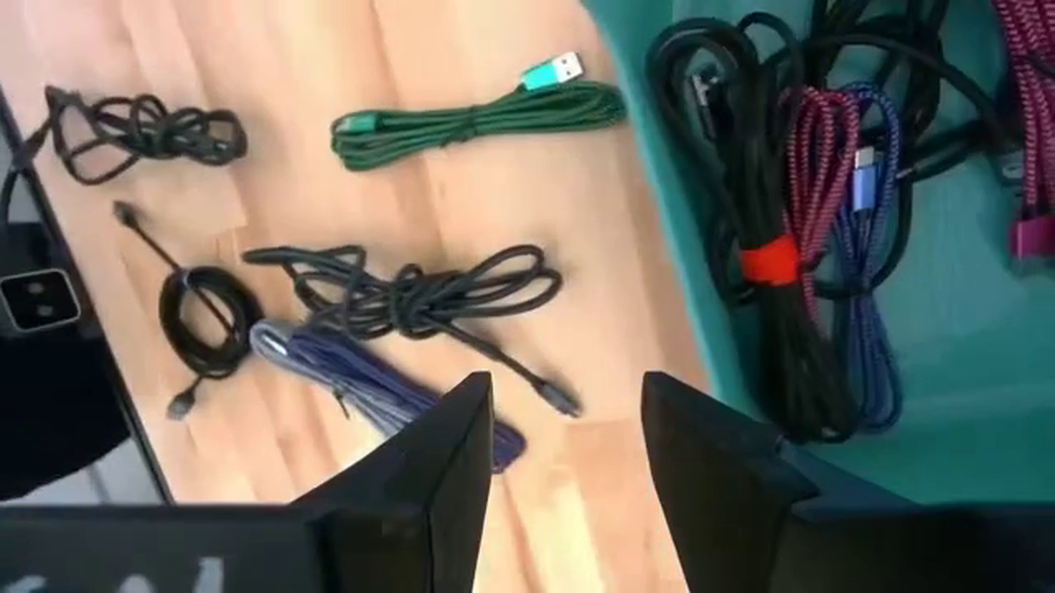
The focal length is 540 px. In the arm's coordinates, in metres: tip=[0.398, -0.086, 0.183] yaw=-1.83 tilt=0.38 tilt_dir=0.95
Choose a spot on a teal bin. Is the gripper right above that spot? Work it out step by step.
Teal bin: pixel (965, 450)
Spot straight below the gripper: (668, 261)
Error right in the image ≈ 0.136 m
Error up in the image ≈ -0.077 m
Image right, in the arm's axes = (cos(yaw), sin(yaw)) = (cos(-1.83), sin(-1.83)) = (-0.256, -0.967)
Image up, in the arm's axes = (-sin(yaw), cos(yaw)) = (0.967, -0.256)
Move = error right · image right + error up · image up = 0.136 · (-0.256, -0.967) + (-0.077) · (0.967, -0.256) = (-0.109, -0.112) m
New position = tip + move = (0.398, -0.086) + (-0.109, -0.112) = (0.289, -0.198) m
Distance to move = √((-0.109)² + (-0.112)²) = 0.156 m
Lined up (within 0.02 m)? 0.156 ≥ 0.02, so no
